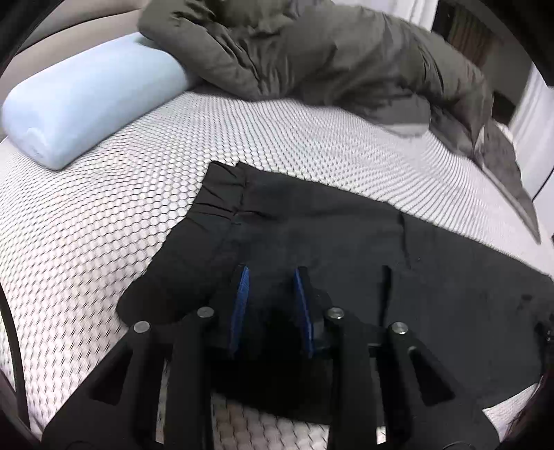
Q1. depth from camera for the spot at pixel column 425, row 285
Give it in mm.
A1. 154 millimetres.

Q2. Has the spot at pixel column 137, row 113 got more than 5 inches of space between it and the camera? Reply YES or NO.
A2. YES.

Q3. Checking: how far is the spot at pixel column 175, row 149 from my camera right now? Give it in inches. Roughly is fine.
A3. 9 inches.

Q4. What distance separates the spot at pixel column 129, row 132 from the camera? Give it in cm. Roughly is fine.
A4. 24 centimetres.

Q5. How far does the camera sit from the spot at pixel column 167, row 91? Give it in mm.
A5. 312 millimetres.

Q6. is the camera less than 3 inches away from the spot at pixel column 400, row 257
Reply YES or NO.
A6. NO.

